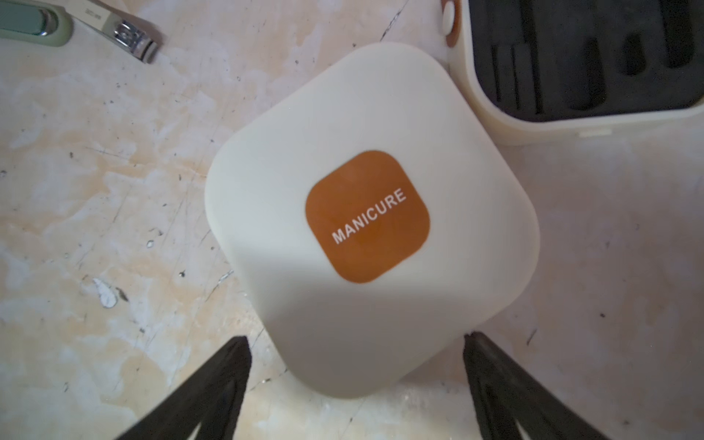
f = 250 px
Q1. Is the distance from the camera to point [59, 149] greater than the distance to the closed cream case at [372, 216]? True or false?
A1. True

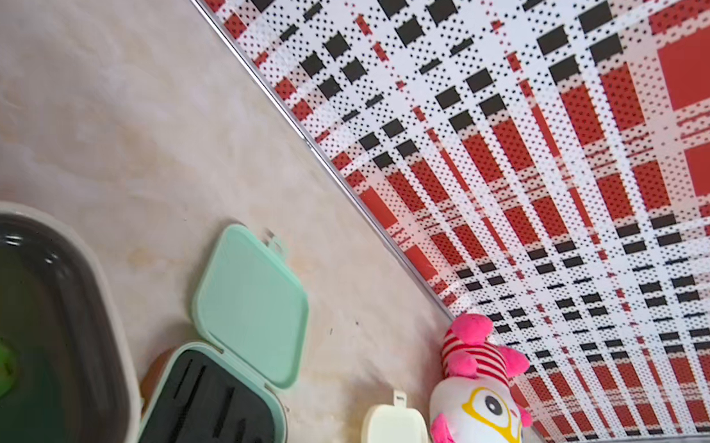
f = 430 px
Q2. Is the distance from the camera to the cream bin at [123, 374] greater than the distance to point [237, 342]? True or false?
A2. False

